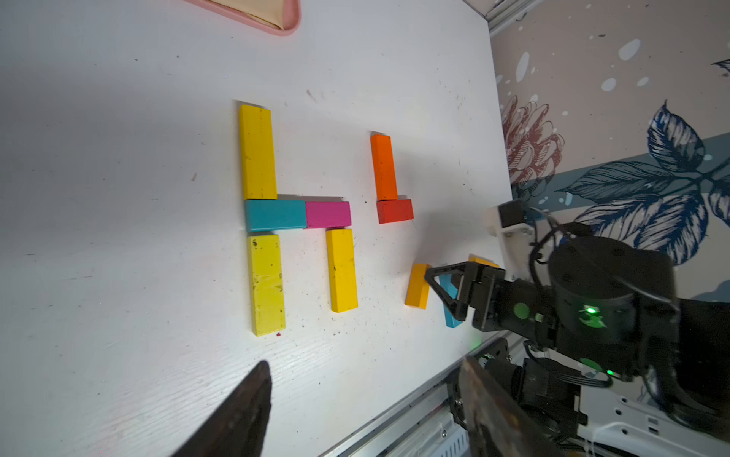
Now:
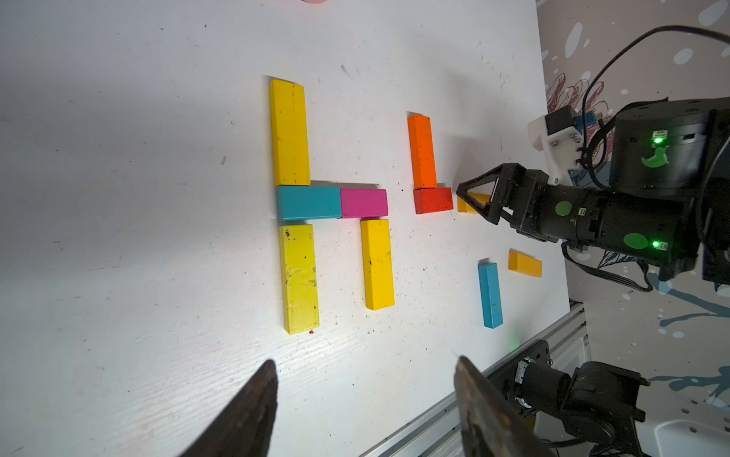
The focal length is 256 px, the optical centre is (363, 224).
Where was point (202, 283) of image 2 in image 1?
[173, 290]
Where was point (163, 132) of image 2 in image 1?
[136, 152]
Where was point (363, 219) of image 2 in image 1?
[328, 229]
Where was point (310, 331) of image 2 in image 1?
[277, 334]
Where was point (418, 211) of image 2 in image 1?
[380, 221]
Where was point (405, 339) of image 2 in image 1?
[369, 340]
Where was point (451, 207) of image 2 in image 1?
[411, 217]
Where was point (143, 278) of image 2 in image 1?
[115, 287]
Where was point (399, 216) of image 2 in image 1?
[362, 225]
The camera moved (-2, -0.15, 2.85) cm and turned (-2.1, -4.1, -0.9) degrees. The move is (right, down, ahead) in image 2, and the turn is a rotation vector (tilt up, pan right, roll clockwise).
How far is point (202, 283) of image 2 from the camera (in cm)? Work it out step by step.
Match in image 1: (173, 290)
Lens distortion: small
Corrected for the turn = (173, 290) rotated by (2.1, 4.1, 0.9) degrees = (201, 274)
Disparity in y = 274 - 283 = -9 px, too small to triangulate
Estimated depth ≈ 19.8 cm
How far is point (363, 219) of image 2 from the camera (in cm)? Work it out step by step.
Match in image 1: (328, 229)
Lens distortion: small
Corrected for the turn = (328, 229) rotated by (2.1, 4.1, 0.9) degrees = (347, 219)
Disparity in x = 347 - 363 = -16 px
Pixels from centre = 347 - 363 = -16 px
Depth = (focal length · move right - pixels from centre · move ahead) / disparity = (256 · (-2) - (-16) · 2.85) / (-16) = (-512 - (-45.6)) / (-16) = -466.4 / (-16) = 29.1 cm
